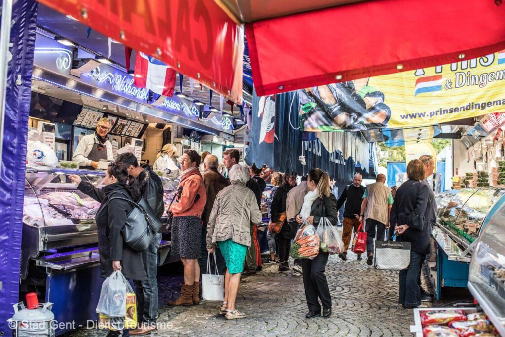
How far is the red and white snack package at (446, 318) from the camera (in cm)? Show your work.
Opposite edges: (420, 318), (466, 316)
Physical size ≈ 30.2 cm
Size in pixels = √((466 - 420)² + (318 - 316)²) = 46 px
Focal length ≈ 490 px
Depth = focal length · physical size / size in pixels = 490 · 30.2 / 46 = 321.7 cm
